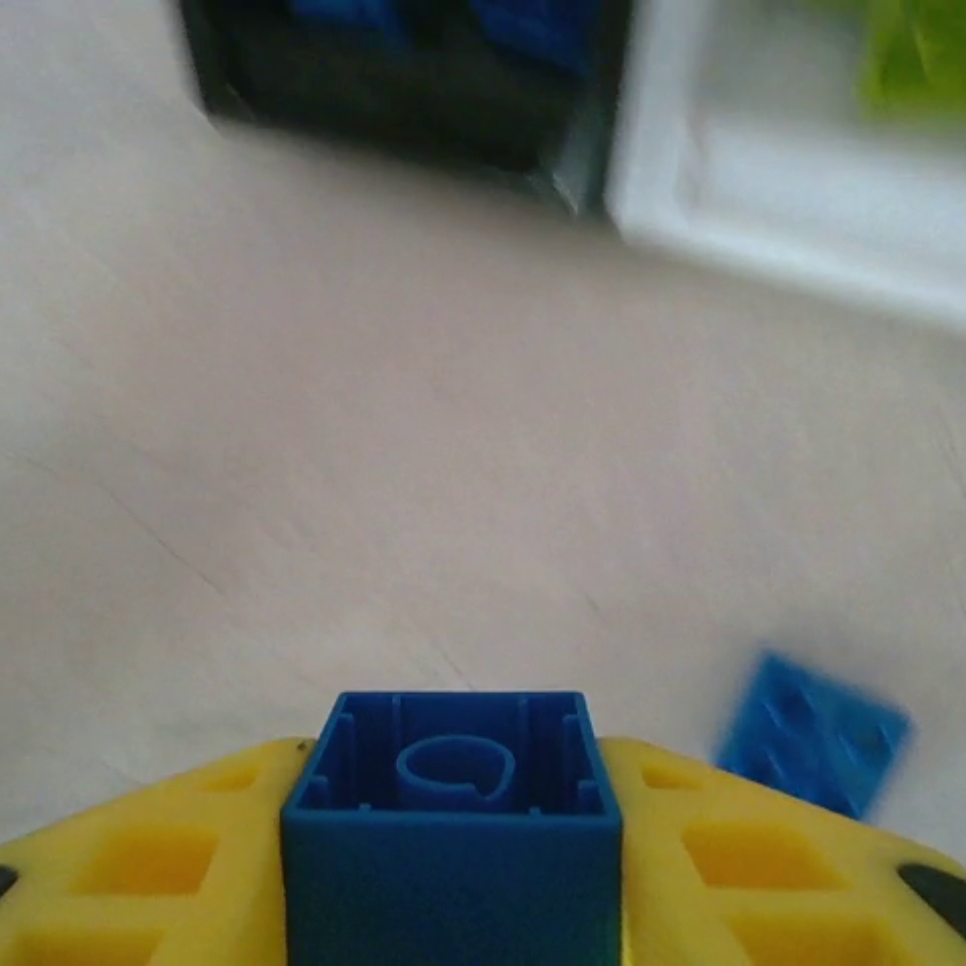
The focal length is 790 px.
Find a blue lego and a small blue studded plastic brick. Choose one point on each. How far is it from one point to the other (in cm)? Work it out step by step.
Blue lego: at (451, 830), depth ~ 7.1 cm
Small blue studded plastic brick: at (818, 739), depth ~ 16.9 cm
Gap in the image plane ~ 8.4 cm
Depth gap = 16.9 - 7.1 = 9.8 cm
Distance = sqrt(gap in the image plane**2 + depth gap**2) = sqrt(8.4**2 + 9.8**2) = 12.9 cm
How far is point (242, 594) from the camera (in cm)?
23.7
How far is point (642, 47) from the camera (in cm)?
15.1
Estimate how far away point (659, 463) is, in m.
0.202
